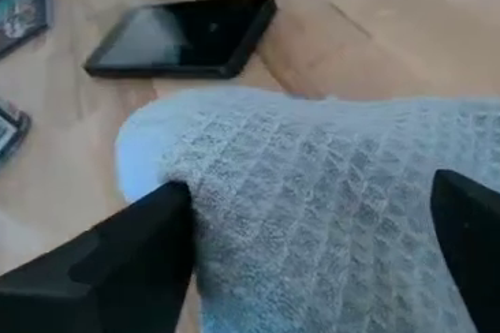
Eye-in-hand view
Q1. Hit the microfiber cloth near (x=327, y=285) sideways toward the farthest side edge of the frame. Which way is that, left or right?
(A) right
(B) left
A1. (B) left

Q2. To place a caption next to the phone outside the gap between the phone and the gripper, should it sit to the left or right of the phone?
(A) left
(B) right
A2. (A) left

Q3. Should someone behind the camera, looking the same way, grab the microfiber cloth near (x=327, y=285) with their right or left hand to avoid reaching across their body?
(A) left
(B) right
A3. (B) right

